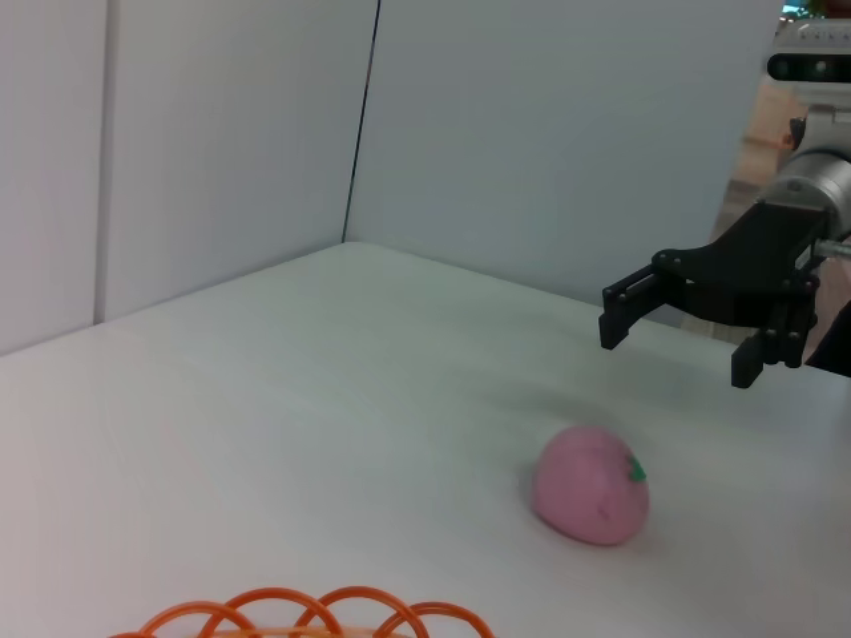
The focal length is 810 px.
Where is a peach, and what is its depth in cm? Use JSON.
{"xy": [592, 487], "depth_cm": 39.6}
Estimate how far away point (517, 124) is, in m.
0.80
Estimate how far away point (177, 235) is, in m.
0.62
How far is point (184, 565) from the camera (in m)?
0.35
